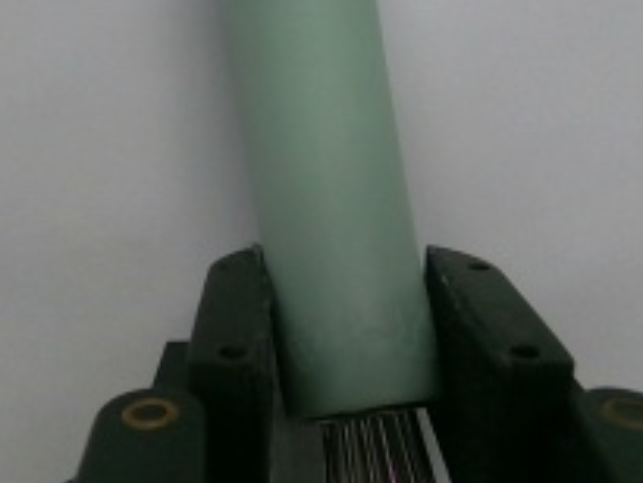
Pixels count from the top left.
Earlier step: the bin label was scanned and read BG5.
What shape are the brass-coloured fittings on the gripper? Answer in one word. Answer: Round
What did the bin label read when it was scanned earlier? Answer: It read BG5.
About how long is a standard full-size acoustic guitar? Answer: A full-size acoustic guitar is about one metre long.
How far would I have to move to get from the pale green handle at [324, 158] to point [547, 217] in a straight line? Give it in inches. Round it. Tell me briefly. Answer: 2 in or so.
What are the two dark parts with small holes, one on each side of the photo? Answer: They are the jaws of the gripper.
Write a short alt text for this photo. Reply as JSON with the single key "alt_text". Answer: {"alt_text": "A robot gripper with dark jaws around an object, seen against a plain pale background"}
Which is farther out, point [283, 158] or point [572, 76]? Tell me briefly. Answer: It would be point [572, 76].
